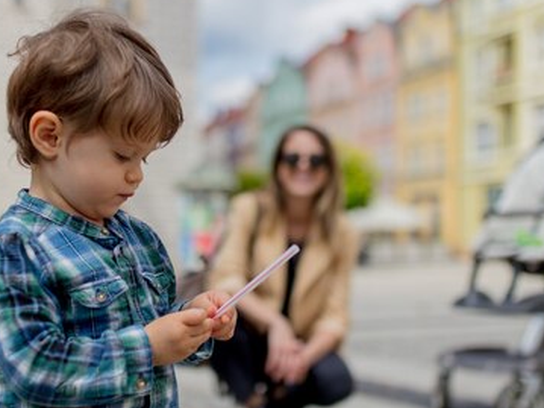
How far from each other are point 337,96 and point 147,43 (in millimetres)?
52324

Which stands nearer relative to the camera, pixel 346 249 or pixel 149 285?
pixel 149 285

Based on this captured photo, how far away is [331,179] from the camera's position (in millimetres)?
4178

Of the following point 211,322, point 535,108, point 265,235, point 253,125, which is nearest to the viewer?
point 211,322

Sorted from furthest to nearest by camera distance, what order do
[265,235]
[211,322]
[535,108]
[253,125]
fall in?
[253,125], [535,108], [265,235], [211,322]

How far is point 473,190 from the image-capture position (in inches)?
1530

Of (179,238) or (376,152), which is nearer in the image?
(179,238)

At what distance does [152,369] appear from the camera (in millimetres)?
1523

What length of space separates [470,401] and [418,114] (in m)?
39.4

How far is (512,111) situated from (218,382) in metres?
33.8

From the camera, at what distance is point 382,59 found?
47805 millimetres

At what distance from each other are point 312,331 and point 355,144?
46897mm

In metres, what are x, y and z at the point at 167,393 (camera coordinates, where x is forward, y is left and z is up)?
(1.68, 0.19, -0.35)

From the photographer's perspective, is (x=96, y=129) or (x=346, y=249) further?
(x=346, y=249)

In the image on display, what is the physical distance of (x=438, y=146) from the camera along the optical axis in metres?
42.2

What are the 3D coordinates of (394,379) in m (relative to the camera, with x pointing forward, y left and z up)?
(5.98, -0.80, -1.15)

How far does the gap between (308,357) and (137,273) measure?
89.9 inches

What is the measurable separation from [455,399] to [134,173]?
4224 mm

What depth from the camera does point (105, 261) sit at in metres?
1.59

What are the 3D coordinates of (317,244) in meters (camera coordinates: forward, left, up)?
(4.17, -0.21, -0.19)

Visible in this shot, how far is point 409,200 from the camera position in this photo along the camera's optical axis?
45545 mm

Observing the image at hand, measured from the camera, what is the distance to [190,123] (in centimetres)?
2524

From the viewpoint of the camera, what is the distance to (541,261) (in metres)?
4.72
